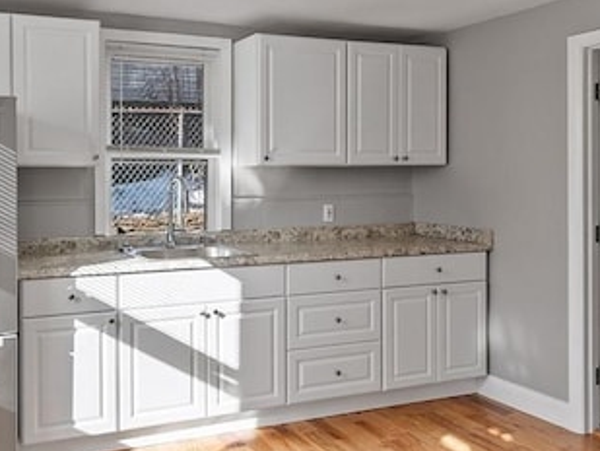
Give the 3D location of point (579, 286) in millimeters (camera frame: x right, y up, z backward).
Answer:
(1421, -298, -3745)

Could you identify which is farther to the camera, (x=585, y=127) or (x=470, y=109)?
(x=470, y=109)

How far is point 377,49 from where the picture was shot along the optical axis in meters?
4.18

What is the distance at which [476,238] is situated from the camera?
14.2ft

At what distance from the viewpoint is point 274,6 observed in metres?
3.67

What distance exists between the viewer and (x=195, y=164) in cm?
405

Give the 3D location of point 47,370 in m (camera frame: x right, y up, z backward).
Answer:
(-1.17, -0.67, -2.96)

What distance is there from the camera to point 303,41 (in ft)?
12.9

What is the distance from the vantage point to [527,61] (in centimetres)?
393

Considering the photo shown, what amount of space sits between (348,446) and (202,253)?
48.2 inches

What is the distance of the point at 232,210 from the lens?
162 inches

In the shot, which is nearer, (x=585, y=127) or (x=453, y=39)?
(x=585, y=127)

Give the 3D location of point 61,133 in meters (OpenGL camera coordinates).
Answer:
(-1.24, 0.48, -3.23)

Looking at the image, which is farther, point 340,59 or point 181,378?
point 340,59

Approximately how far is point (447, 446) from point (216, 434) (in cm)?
116

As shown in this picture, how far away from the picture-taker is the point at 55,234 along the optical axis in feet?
11.6

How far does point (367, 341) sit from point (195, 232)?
3.91 feet

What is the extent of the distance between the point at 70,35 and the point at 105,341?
1.57m

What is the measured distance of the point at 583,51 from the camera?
11.9 ft

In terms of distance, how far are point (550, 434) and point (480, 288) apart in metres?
0.86

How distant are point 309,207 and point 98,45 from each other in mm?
1777
